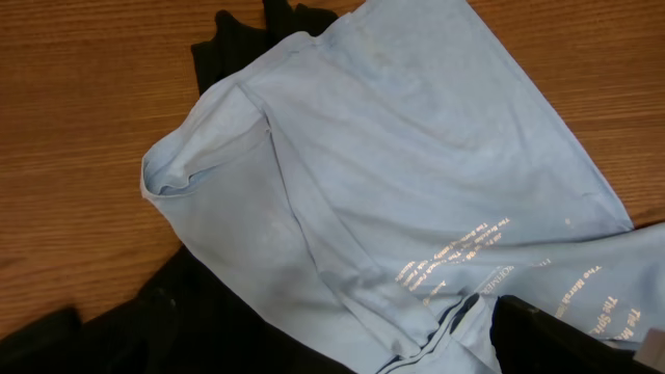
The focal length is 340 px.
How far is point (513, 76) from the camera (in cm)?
34.4
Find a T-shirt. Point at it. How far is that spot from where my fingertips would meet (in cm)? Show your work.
Where the fingertips would meet: pixel (330, 307), depth ≈ 9.5 cm
T-shirt: pixel (372, 180), depth ≈ 33.0 cm
Ahead = object depth − fingertip depth = 33.0 − 9.5 = 23.5 cm
Right of the fingertips ≈ 3.9 cm
Down from the fingertips ≈ -4.1 cm
Straight-line distance = √(ahead² + right² + down²) = √(23.5² + 3.9² + (-4.1)²) = 24.2 cm
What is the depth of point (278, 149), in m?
0.328
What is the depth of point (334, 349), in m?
0.301
